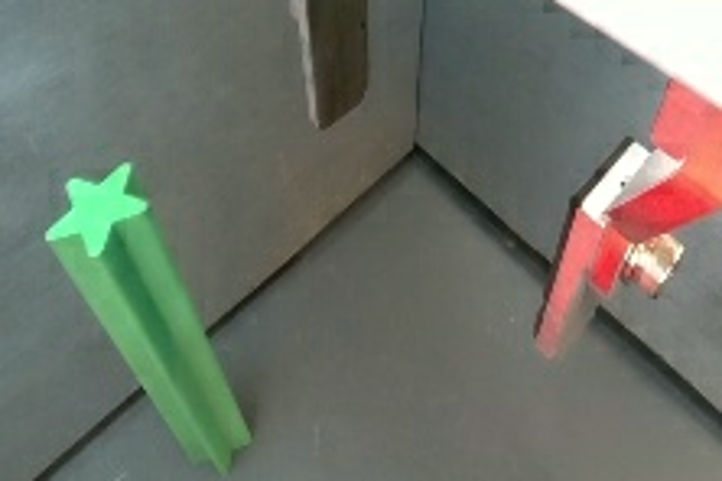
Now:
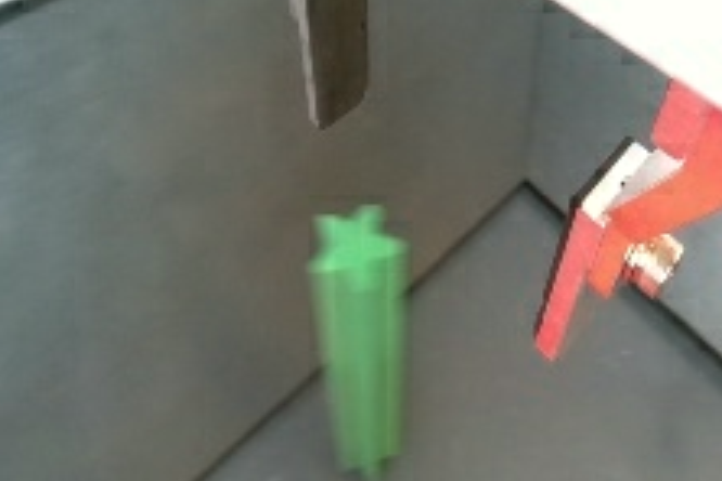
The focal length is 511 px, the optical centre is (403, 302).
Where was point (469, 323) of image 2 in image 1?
[346, 299]
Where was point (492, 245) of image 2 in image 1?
[379, 216]
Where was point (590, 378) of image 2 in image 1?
[470, 349]
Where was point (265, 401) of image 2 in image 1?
[113, 394]
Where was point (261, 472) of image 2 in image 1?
[109, 469]
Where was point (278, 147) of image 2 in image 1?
[114, 124]
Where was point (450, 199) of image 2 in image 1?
[327, 170]
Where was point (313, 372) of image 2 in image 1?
hidden
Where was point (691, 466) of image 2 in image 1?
[573, 436]
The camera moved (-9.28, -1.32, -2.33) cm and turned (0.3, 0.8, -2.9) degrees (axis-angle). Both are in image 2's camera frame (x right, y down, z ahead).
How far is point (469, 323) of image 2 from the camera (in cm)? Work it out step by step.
Match in image 1: (346, 299)
Lens distortion: small
Corrected for the turn = (346, 299) rotated by (-0.3, -0.8, 2.9) degrees = (339, 299)
Shift in x = 339 − 469 = -130 px
Pixels from centre = 339 − 403 = -64 px
Depth = (focal length × move right − pixels from centre × move ahead) / shift = (511 × (-9.28) − (-64) × (-2.33)) / (-130) = (-4742.08 − 149.12) / (-130) = -4891.2 / (-130) = 37.6 cm
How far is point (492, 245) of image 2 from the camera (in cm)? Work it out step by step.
Match in image 1: (379, 216)
Lens distortion: small, but non-square pixels can throw off triangulation
Depth by eye ≈ 40.8 cm
